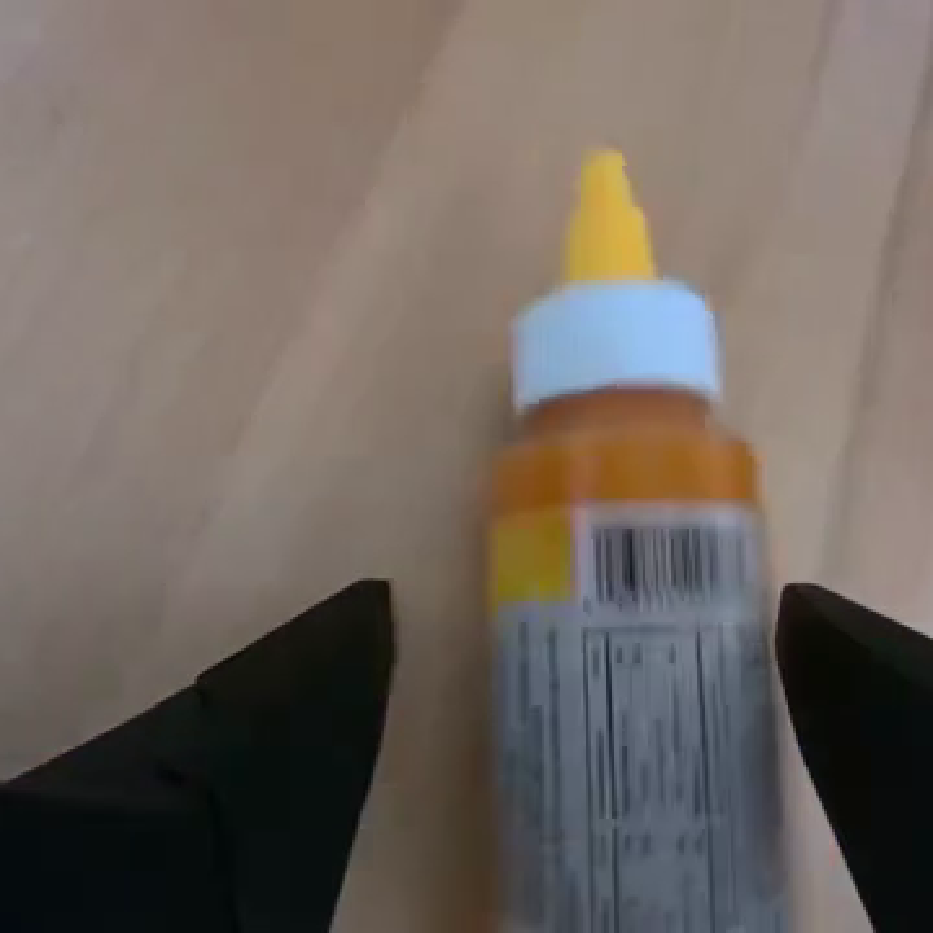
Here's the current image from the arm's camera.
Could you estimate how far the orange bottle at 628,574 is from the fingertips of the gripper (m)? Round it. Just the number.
0.02
